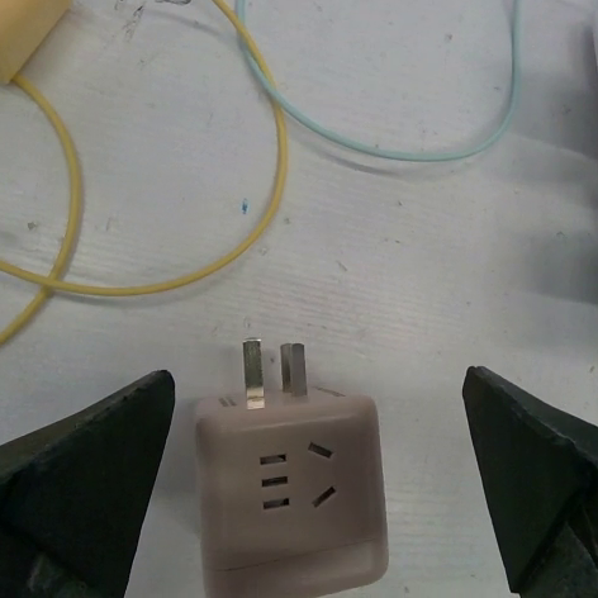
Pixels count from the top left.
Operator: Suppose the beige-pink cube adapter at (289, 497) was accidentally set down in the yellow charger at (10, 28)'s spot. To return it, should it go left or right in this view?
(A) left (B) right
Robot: B
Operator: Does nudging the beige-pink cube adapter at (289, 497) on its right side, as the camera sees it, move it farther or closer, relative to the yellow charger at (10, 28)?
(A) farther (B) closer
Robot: B
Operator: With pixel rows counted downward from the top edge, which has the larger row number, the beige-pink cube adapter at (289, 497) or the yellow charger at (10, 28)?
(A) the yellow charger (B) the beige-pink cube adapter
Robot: B
